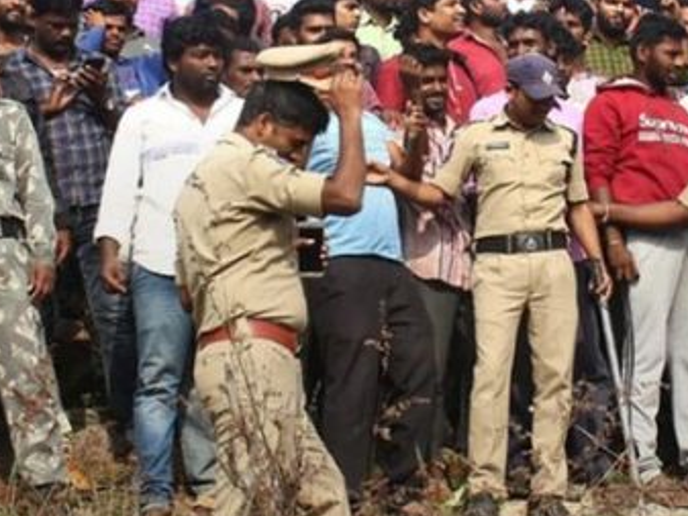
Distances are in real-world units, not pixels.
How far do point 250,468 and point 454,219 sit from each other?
9.54 feet

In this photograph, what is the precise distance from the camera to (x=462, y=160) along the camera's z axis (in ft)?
23.7

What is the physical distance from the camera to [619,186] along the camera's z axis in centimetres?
755

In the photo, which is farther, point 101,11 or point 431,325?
point 101,11

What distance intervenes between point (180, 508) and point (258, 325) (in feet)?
5.66

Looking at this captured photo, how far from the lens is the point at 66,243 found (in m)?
7.40

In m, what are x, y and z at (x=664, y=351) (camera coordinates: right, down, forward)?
(1.49, 0.44, 7.47)

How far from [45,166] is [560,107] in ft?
8.44

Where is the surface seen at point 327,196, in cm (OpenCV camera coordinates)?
(-5, -20, 528)

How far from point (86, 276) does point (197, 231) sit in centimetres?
215

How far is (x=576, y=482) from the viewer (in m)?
7.56

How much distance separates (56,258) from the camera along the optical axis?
7005 mm

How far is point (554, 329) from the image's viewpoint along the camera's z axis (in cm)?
704

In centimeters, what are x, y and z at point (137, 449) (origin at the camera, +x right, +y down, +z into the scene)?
(-86, 80, 685)

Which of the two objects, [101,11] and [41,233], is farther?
[101,11]

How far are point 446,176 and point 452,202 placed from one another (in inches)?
8.3

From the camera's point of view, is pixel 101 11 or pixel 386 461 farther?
pixel 101 11

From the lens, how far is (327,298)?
6912mm

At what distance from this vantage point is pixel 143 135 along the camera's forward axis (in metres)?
7.12

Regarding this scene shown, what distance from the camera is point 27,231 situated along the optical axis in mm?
6796

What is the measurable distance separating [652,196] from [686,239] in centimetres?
27
